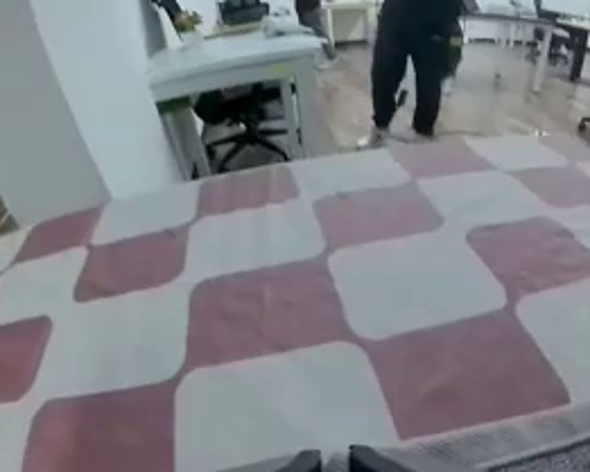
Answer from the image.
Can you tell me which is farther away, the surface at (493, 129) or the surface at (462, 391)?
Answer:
surface at (493, 129)
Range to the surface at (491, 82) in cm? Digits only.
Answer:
340.4
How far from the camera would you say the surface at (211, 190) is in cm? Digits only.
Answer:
29.4
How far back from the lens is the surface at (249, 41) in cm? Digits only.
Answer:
118.0
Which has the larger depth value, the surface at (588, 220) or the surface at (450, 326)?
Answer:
surface at (588, 220)
